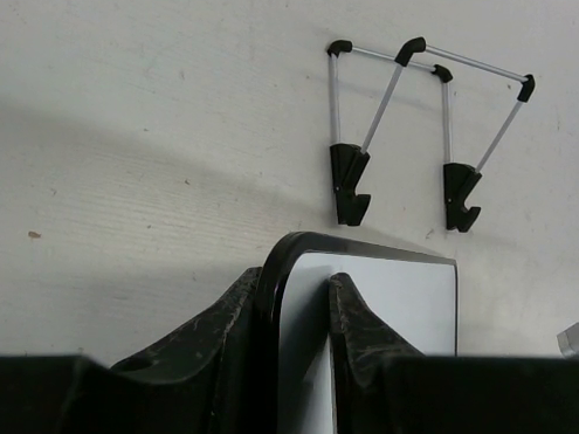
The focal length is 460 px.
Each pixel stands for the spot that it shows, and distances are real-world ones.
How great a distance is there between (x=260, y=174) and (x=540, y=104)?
42.3cm

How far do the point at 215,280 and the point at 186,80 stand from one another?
0.502 feet

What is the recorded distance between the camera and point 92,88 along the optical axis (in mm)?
320

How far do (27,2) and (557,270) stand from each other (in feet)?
2.05

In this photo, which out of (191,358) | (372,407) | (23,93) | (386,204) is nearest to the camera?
(372,407)

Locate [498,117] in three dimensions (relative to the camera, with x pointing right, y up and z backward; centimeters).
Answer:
(25.1, 11.9, -53.8)

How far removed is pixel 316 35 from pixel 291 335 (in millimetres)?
344

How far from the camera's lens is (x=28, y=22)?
0.30 meters

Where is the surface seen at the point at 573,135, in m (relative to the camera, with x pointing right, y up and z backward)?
(0.398, 0.115, -0.620)

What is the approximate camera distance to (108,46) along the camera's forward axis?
0.33 m

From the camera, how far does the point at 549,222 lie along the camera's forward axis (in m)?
0.58

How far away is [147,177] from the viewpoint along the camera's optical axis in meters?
0.33

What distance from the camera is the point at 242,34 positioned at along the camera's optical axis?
0.38 metres

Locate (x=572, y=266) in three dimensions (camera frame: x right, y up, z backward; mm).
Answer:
(386, -67, -600)

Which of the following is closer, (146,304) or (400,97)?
(146,304)

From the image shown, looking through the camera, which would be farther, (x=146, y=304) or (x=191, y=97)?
(x=191, y=97)

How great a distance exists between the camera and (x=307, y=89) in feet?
1.33

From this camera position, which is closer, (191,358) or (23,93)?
(191,358)

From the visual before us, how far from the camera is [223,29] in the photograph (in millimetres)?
370

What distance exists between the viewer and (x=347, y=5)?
1.421 ft

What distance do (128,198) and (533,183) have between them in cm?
48.6

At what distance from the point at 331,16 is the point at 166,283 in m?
0.28

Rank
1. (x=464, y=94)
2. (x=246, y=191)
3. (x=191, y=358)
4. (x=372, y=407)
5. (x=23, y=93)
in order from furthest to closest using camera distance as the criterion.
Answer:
(x=464, y=94) > (x=246, y=191) > (x=23, y=93) > (x=191, y=358) > (x=372, y=407)
